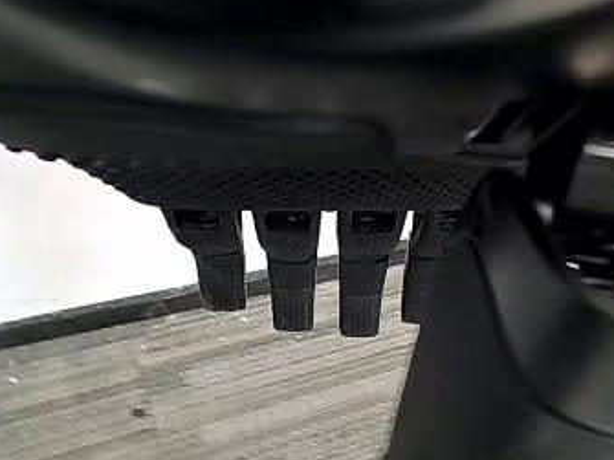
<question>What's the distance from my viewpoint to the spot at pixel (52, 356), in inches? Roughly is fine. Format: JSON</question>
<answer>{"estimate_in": 21}</answer>
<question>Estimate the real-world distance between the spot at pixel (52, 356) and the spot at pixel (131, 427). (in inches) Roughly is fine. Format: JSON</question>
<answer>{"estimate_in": 4}</answer>
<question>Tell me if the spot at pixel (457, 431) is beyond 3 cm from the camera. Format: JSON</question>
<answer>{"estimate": true}</answer>
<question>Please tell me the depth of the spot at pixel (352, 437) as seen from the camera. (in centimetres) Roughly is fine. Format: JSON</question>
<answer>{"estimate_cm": 60}</answer>
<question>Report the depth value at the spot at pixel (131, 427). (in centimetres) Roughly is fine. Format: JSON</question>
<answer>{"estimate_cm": 54}</answer>
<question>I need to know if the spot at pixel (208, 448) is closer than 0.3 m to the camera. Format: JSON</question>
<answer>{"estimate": false}</answer>
